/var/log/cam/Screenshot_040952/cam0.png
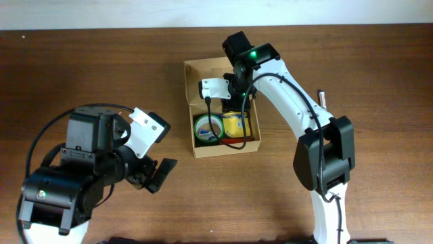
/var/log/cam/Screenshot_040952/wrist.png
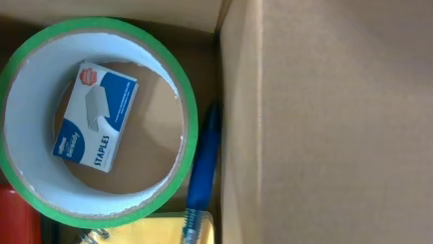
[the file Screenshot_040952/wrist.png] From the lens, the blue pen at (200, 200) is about 17.0 centimeters away.
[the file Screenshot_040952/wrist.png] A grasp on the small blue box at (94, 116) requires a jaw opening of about 3.1 centimeters.
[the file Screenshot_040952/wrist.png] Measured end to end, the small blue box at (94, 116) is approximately 5.1 centimeters.
